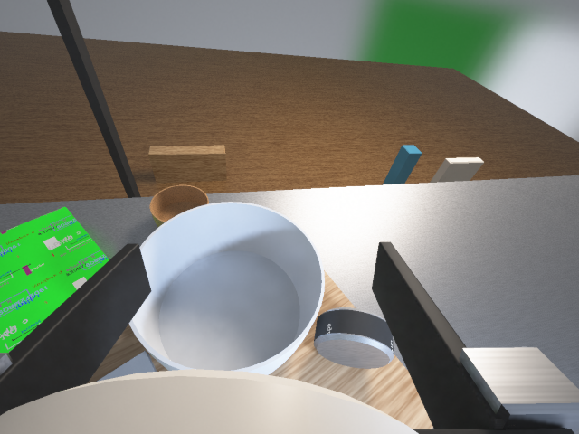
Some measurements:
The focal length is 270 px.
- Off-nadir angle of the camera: 44°
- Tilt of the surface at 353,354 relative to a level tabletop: 90°
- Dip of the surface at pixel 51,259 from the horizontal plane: 0°
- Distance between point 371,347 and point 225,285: 7.8 in
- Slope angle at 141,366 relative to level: 0°
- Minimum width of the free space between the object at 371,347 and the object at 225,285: 0.3 in
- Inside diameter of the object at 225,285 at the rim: 7.5 in
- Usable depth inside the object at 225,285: 3.6 in
